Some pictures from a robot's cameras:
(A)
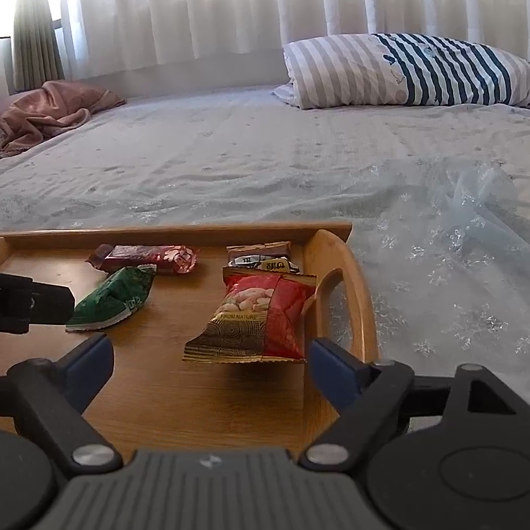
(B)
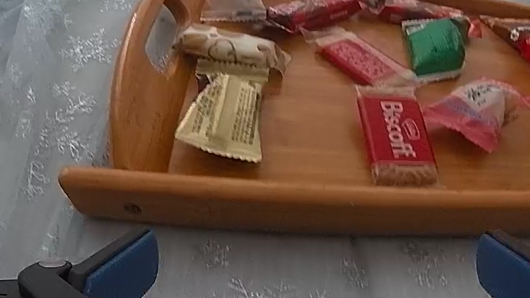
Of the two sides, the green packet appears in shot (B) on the right.
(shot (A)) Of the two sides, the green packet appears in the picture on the left.
